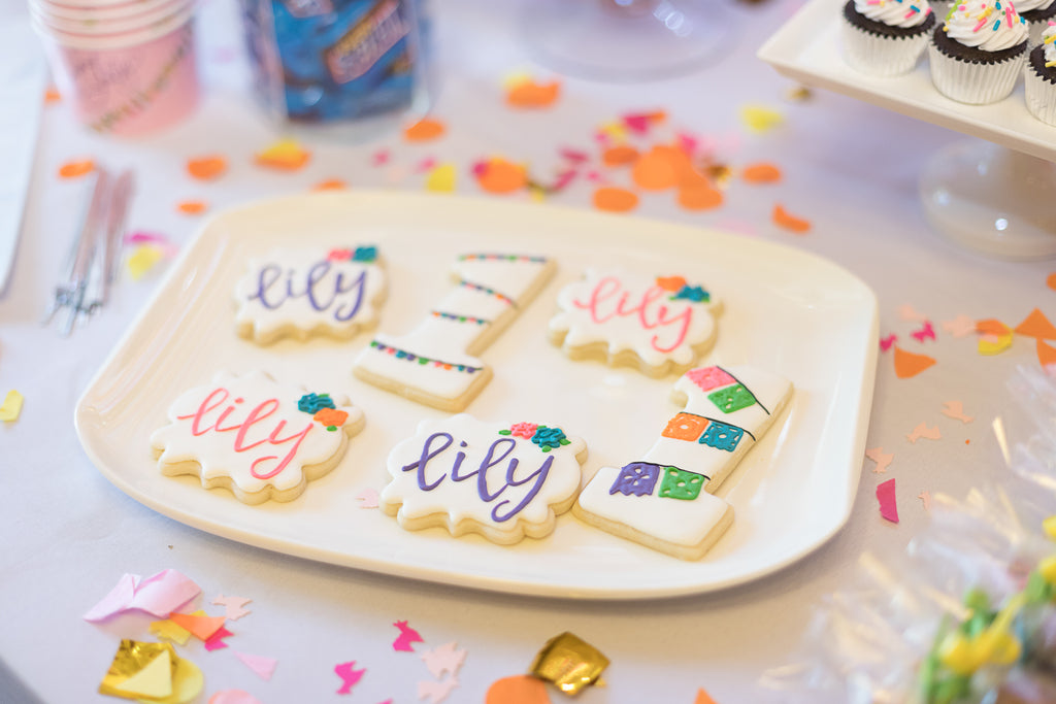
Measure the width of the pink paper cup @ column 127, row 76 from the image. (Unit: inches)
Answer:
3.2 inches
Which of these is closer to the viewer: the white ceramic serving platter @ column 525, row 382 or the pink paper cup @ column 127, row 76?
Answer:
the white ceramic serving platter
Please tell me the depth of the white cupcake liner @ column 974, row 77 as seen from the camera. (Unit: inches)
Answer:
27.6 inches
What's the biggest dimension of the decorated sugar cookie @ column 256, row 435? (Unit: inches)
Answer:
3.7 inches
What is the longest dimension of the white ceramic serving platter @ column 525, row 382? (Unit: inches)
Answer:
14.2 inches
